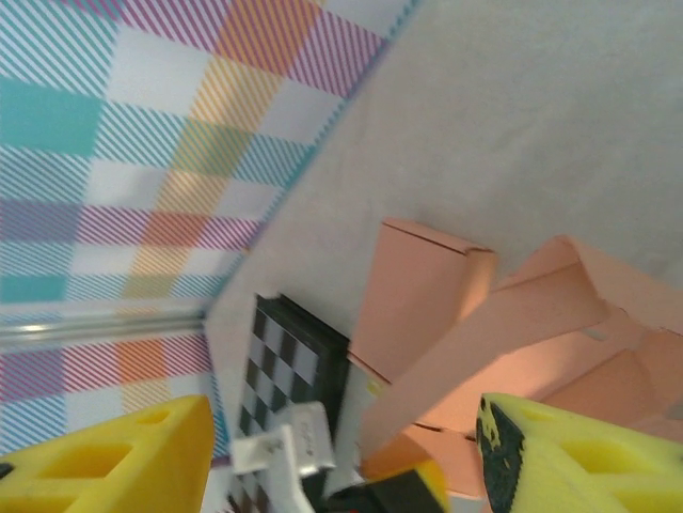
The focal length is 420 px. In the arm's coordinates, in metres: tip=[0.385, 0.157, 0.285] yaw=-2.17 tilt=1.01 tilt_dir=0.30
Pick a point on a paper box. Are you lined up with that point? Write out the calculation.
Paper box: at (430, 275)
Spot straight below the gripper: (662, 341)
Error right in the image ≈ -0.160 m
Error up in the image ≈ 0.046 m
Image right, in the arm's axes = (cos(yaw), sin(yaw)) = (cos(-2.17), sin(-2.17)) = (-0.564, -0.826)
Image up, in the arm's axes = (-sin(yaw), cos(yaw)) = (0.826, -0.564)
Move = error right × image right + error up × image up = -0.160 × (-0.564, -0.826) + 0.046 × (0.826, -0.564) = (0.128, 0.106) m
Target = tip + move = (0.385, 0.157) + (0.128, 0.106) = (0.513, 0.263) m
Distance to move = √(0.128² + 0.106²) = 0.166 m
Lined up (within 0.02 m)? 0.166 ≥ 0.02, so no
